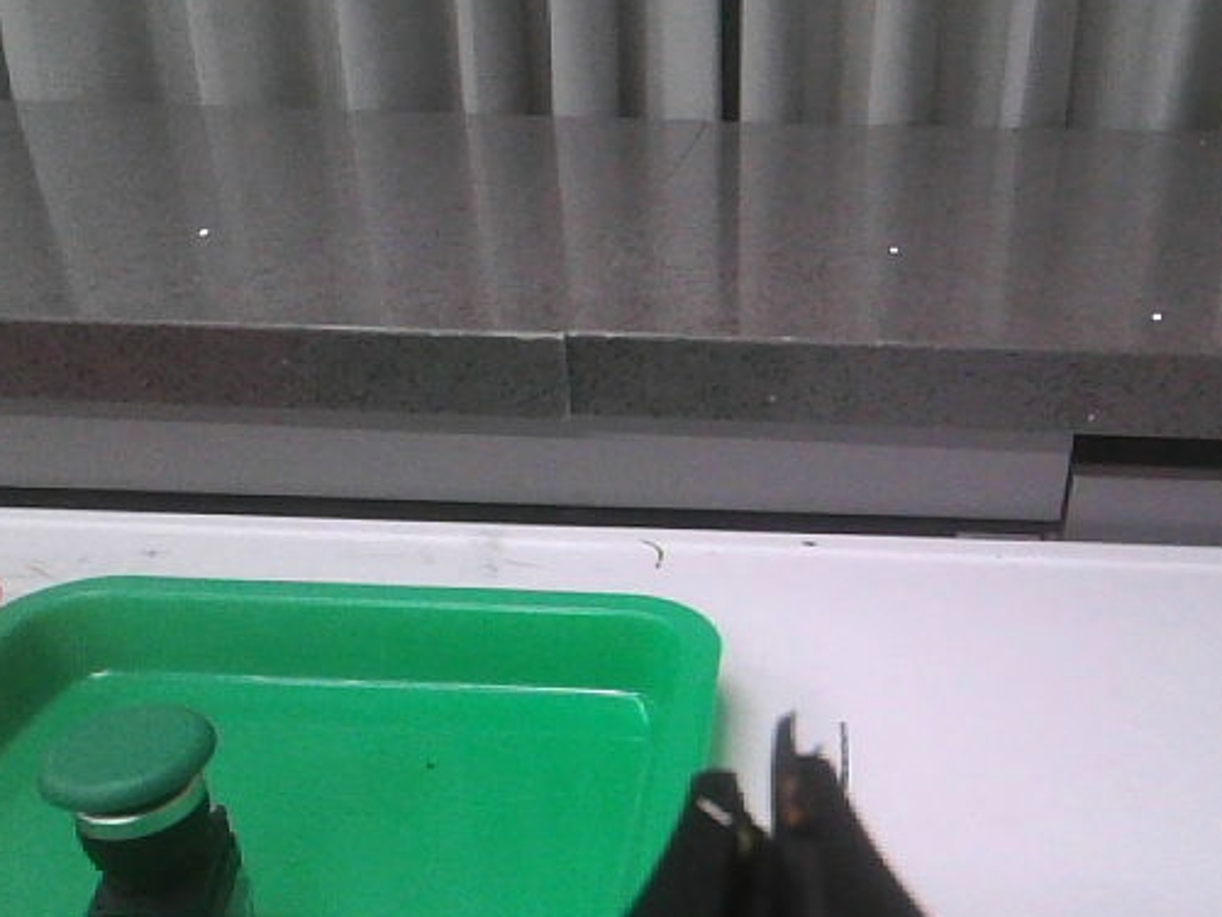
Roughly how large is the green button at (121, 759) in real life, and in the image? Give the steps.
Actual span ≈ 3.7 cm
Endpoints: (45, 759), (208, 759)
Span in the image = 208 - 45 = 163 px
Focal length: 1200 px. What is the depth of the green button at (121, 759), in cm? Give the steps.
Distance = focal length × actual span / span in the image = 1200 × 3.7 / 163 = 27.2 cm
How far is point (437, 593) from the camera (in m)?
0.44
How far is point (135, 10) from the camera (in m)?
1.09
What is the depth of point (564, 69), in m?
1.07
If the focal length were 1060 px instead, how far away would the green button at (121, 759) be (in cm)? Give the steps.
Distance = focal length × actual span / span in the image = 1060 × 3.7 / 163 = 24.1 cm
